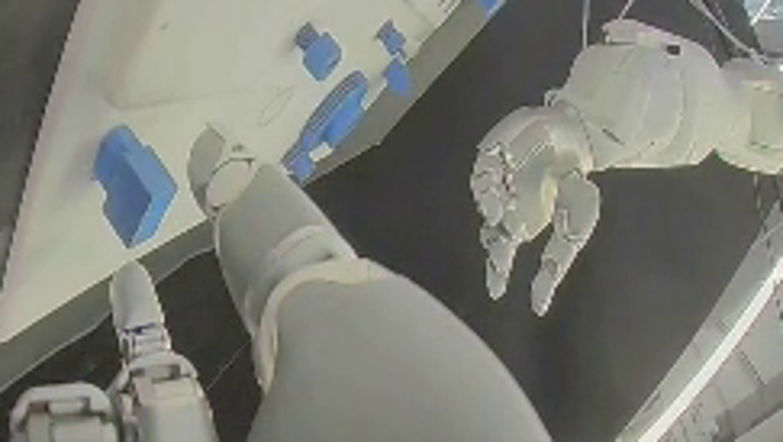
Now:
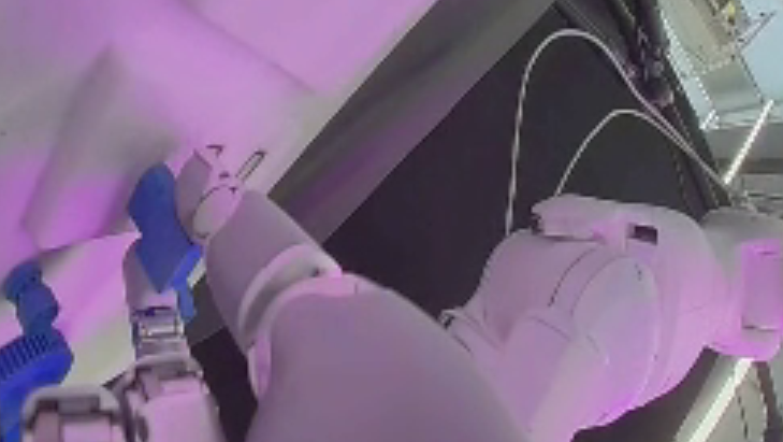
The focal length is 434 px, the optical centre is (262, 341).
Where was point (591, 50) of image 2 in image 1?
out of view
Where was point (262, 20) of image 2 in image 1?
out of view
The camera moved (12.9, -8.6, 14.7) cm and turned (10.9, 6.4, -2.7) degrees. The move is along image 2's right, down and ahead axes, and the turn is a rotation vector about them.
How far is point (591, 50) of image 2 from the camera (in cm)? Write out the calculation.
Match in image 1: out of view, so can't triangulate
Estimated depth ≈ 51.2 cm
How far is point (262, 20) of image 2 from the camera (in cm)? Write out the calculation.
Match in image 1: out of view, so can't triangulate
Estimated depth ≈ 10.7 cm
